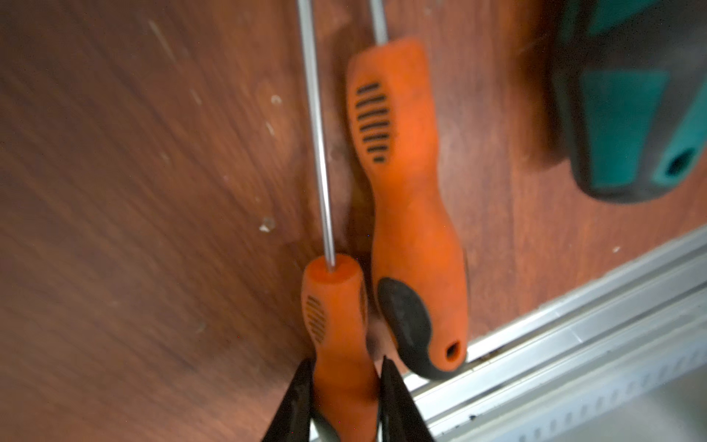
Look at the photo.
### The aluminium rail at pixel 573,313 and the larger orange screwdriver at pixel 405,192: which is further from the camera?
aluminium rail

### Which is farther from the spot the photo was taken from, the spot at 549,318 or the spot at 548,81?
spot at 549,318

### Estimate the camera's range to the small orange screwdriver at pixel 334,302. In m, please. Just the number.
0.066

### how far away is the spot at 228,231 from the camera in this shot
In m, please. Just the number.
0.067

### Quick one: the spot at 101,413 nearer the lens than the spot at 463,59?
No

